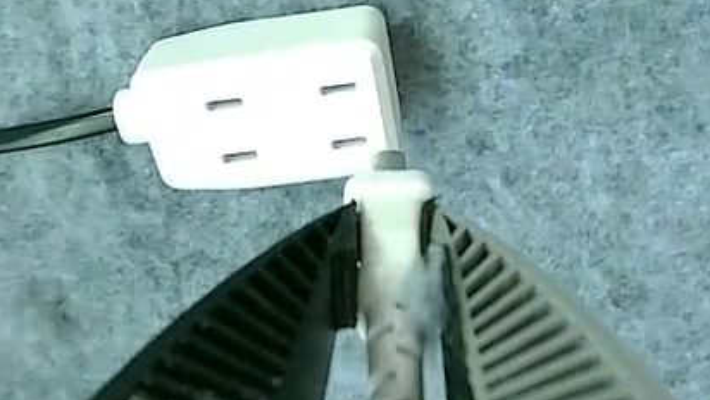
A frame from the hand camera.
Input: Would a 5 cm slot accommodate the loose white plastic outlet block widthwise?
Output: yes
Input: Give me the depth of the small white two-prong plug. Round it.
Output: about 12 cm
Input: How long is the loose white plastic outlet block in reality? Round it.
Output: about 6 cm
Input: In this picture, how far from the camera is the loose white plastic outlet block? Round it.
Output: about 15 cm
